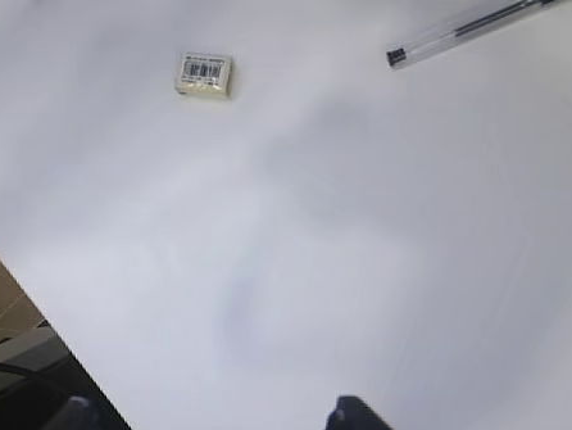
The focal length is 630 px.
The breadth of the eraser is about 3.2 centimeters.
